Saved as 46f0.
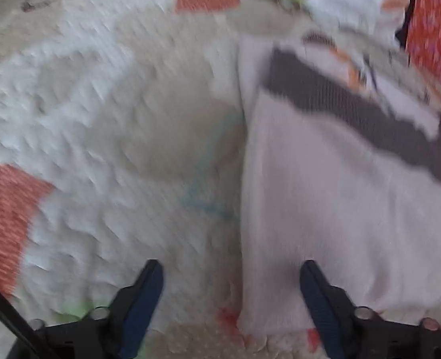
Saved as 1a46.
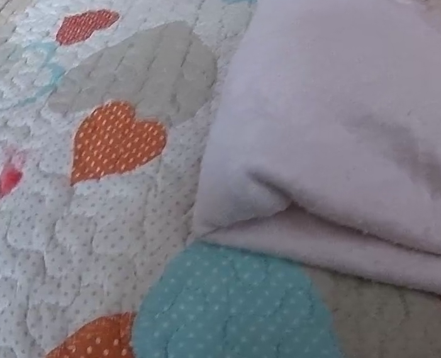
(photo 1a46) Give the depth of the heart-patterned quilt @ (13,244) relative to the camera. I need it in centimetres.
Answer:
16.4 centimetres
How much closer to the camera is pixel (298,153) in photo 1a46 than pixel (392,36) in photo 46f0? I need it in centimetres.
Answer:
16.9 centimetres
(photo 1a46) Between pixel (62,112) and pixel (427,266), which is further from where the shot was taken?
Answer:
pixel (62,112)
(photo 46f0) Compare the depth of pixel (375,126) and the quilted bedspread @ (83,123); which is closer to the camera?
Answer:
the quilted bedspread @ (83,123)
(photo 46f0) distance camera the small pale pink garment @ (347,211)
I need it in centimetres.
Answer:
14.6 centimetres
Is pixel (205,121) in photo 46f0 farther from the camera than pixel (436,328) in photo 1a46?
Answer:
yes
